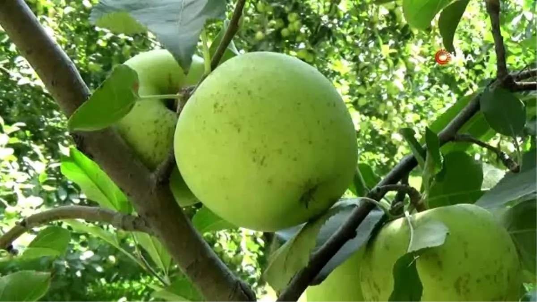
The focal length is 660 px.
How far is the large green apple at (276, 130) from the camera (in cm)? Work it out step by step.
Edges: (173, 141), (357, 141)
True size ~ 10.9 cm
Apparent size = 357 - 173 = 184 px
Distance = focal length * true size / apparent size = 660 * 10.9 / 184 = 39.1 cm
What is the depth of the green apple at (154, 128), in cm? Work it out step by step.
Edges: (193, 55), (187, 206)
True size ~ 11.8 cm
Apparent size = sqrt((193 - 187)**2 + (206 - 55)**2) = 151 px
Distance = focal length * true size / apparent size = 660 * 11.8 / 151 = 51.6 cm
